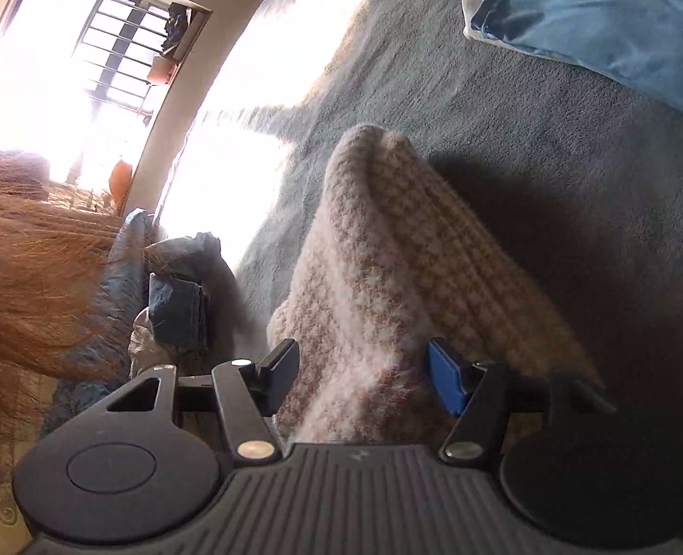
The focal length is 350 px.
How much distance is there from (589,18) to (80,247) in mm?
2415

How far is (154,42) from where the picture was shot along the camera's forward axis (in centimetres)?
203.2

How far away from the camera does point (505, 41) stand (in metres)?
0.219

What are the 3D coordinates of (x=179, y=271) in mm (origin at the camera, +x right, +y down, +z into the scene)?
(-324, -12, 664)

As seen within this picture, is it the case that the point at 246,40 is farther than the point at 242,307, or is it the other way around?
the point at 246,40

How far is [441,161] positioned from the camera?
0.297 metres

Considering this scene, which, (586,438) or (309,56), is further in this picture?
(309,56)

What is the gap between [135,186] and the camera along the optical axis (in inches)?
78.86

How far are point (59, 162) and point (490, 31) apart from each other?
333.7 centimetres

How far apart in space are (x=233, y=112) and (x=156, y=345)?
2.134 ft

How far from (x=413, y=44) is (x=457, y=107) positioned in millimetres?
141

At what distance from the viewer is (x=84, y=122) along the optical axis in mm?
2162

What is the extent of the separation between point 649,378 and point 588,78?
0.217m

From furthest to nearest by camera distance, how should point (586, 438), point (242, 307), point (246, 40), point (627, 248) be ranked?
point (246, 40) > point (242, 307) > point (627, 248) > point (586, 438)

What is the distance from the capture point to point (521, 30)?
0.201 m

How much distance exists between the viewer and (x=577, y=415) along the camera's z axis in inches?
2.34

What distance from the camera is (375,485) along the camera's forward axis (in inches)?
2.02

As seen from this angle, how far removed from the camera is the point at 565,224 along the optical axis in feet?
0.674

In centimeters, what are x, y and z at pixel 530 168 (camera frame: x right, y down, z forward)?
(14.0, -8.1, 23.1)

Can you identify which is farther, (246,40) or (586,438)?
(246,40)

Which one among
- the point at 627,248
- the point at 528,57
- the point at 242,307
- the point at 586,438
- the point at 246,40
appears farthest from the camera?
the point at 246,40

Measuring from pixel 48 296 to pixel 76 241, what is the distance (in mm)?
458

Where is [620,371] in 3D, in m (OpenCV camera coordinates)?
(0.168, 0.058, 0.161)
